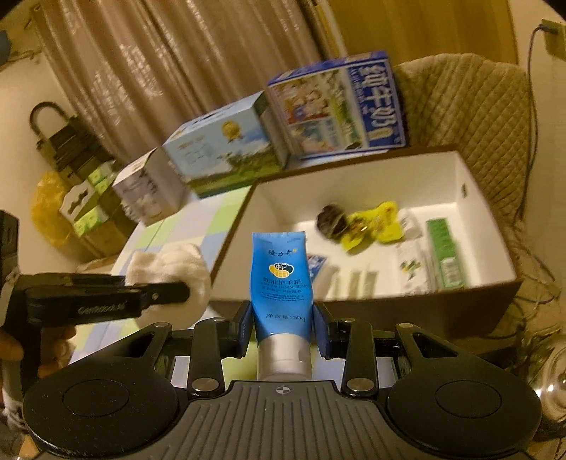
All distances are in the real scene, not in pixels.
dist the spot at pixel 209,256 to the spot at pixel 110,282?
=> 33 centimetres
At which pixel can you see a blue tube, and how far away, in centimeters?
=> 281,279, 15 centimetres
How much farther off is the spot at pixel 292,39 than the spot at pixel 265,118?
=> 50 centimetres
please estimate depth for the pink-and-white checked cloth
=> Not in frame
